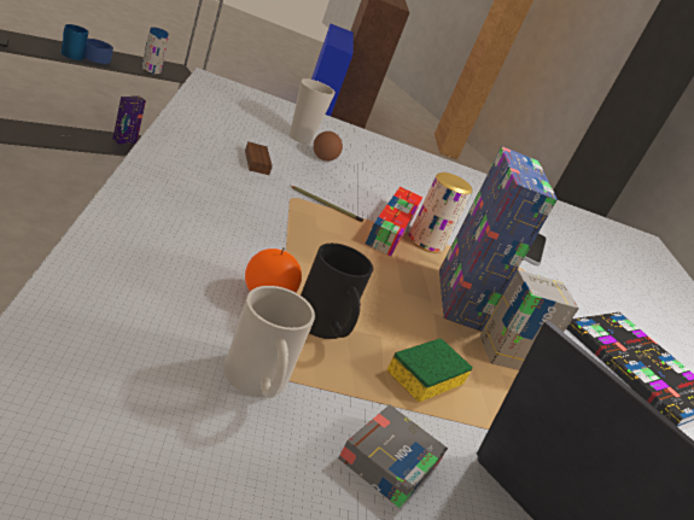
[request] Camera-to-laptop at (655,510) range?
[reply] 57.3 cm.
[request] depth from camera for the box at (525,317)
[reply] 88.0 cm.
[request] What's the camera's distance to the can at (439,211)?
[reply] 110.3 cm.
